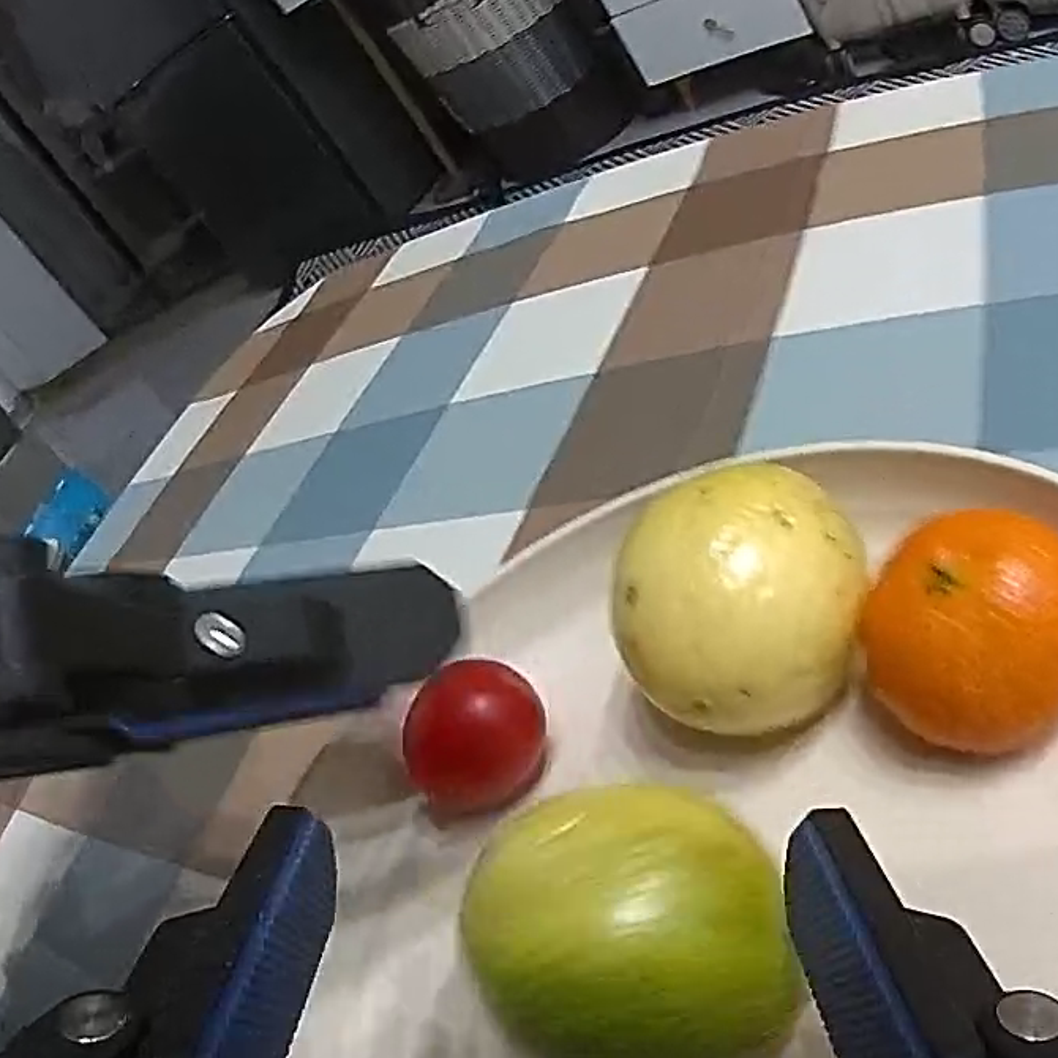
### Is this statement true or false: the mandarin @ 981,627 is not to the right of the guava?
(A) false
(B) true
(A) false

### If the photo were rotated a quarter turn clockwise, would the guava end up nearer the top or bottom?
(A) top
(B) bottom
(B) bottom

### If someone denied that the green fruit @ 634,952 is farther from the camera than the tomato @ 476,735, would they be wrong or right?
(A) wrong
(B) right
(B) right

